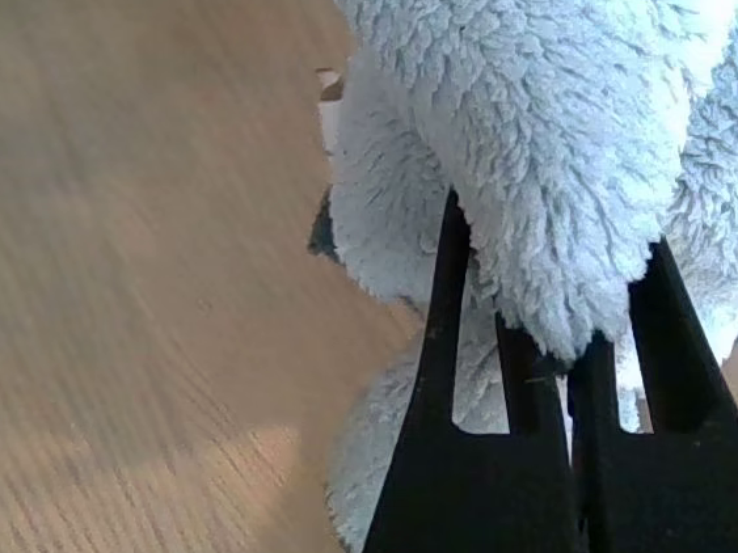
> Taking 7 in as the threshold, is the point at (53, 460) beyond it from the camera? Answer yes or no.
Yes.
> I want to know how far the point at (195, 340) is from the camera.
Estimated at 37.3 cm.
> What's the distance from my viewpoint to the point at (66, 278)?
That's 34.6 cm.
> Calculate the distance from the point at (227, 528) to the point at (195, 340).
The distance is about 10.2 cm.
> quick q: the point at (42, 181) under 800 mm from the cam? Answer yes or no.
Yes.
